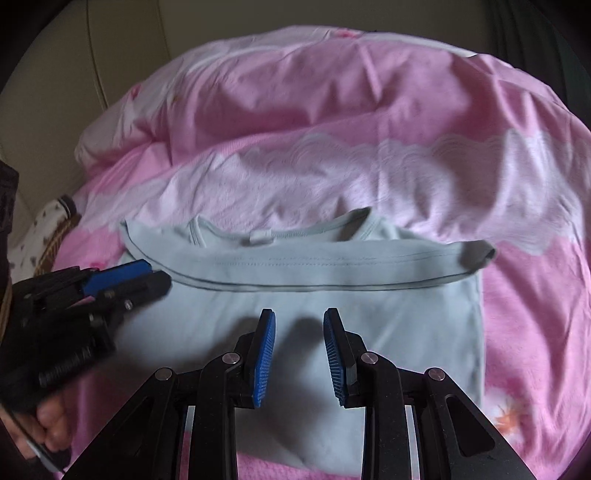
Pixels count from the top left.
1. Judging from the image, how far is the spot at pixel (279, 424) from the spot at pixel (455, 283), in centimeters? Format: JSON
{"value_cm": 13.5}
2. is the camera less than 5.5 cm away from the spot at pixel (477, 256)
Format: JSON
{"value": false}
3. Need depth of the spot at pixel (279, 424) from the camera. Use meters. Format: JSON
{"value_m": 0.096}
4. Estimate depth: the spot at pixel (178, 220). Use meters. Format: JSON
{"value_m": 0.268}
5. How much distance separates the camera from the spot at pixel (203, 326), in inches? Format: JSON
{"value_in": 5.3}
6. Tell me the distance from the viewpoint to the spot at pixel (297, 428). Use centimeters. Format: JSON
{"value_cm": 9.3}
